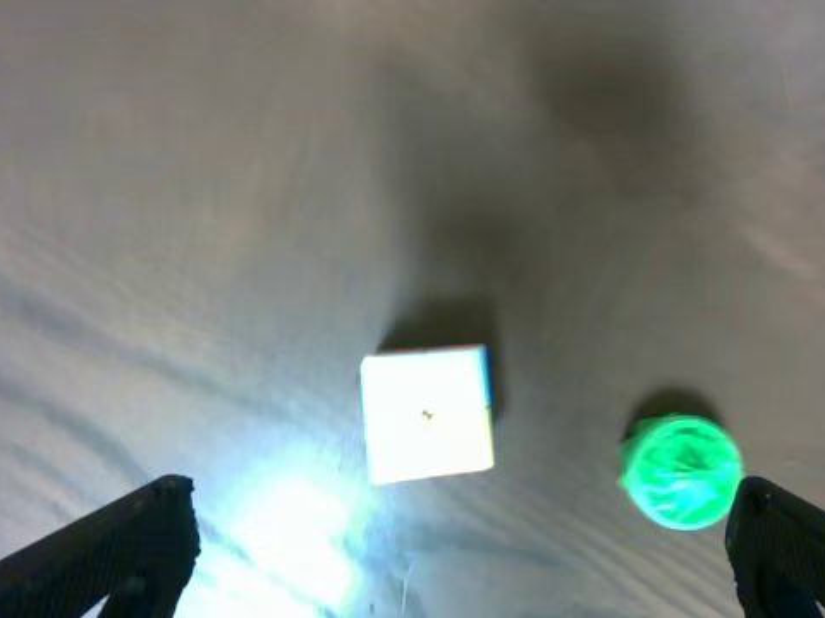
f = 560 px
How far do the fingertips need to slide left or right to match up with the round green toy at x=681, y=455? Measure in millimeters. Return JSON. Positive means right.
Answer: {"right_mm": 106}
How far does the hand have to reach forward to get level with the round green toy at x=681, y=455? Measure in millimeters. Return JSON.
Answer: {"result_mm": 132}
